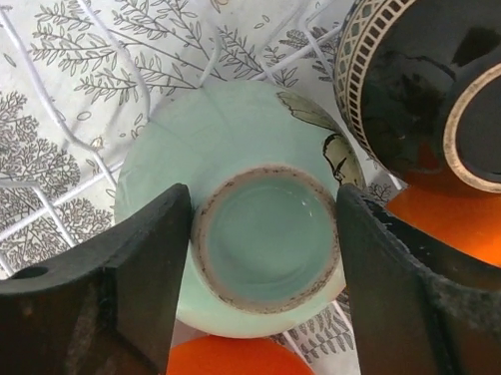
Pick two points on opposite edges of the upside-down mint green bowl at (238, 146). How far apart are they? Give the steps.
Physical size: about 10.6 cm
Edges: (179, 98), (317, 313)
Apparent size = sqrt((317 - 179)^2 + (313 - 98)^2) = 255 px
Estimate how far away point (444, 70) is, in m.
0.144
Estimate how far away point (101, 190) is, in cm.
22.7
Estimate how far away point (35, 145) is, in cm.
22.2
